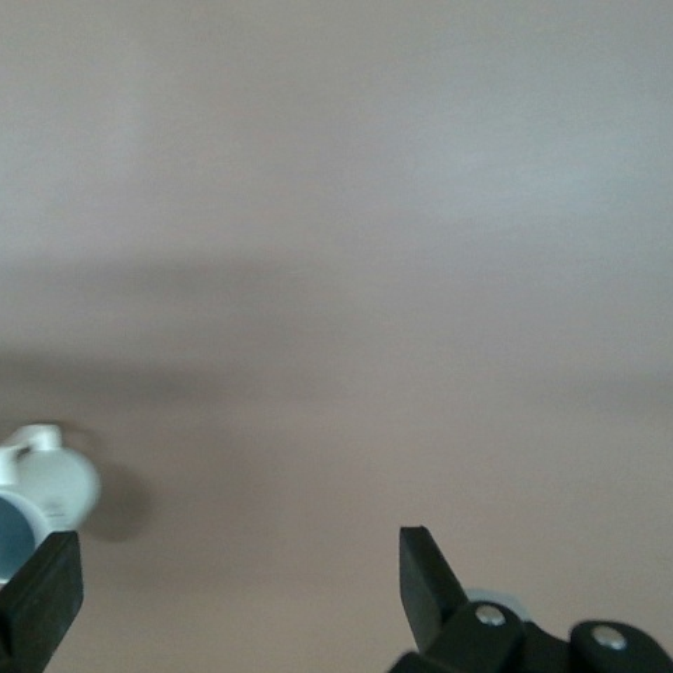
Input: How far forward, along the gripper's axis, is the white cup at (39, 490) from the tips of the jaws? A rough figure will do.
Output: Approx. 26 cm
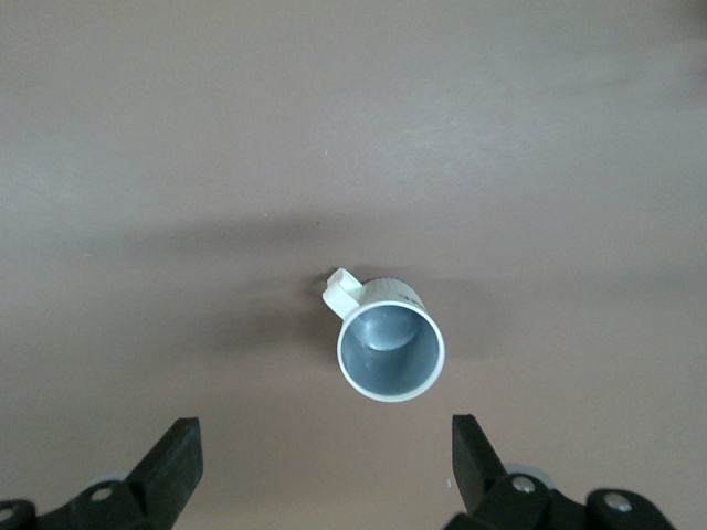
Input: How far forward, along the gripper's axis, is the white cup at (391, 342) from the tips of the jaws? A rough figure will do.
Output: Approx. 24 cm
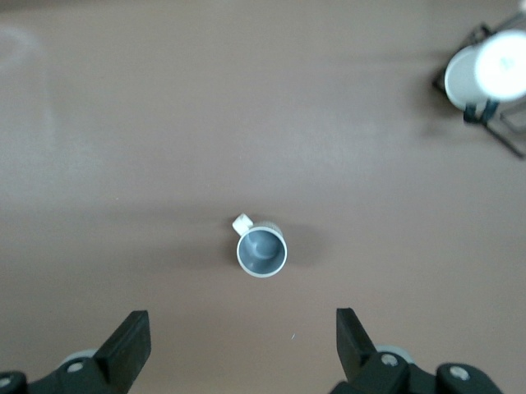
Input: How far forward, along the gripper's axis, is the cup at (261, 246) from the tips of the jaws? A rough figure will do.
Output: Approx. 43 cm
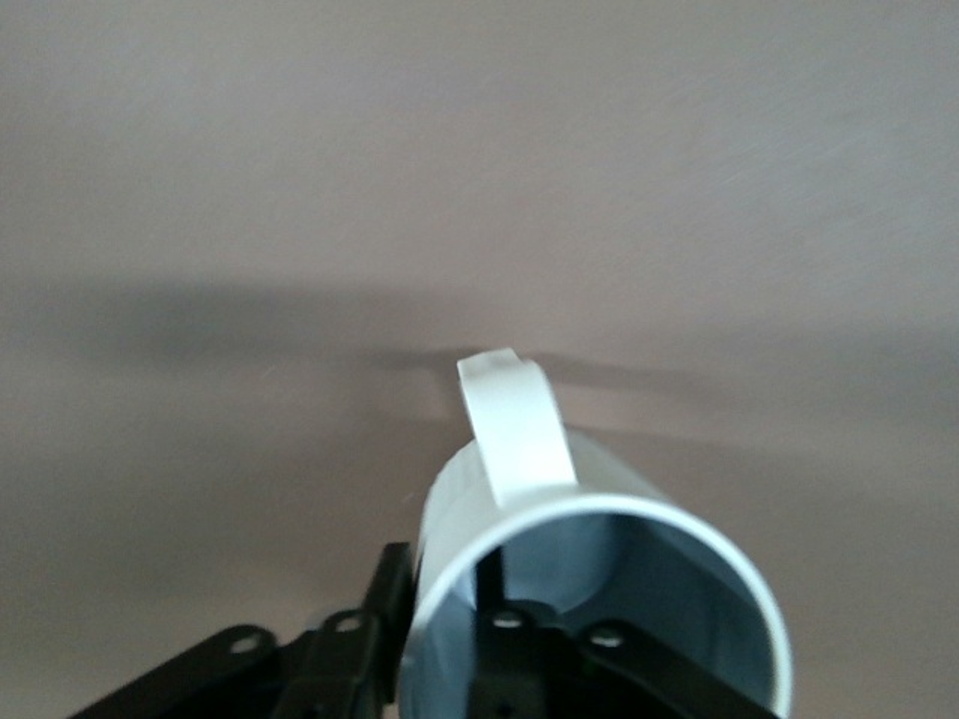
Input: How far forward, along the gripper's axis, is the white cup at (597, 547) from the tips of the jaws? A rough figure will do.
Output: Approx. 4 cm
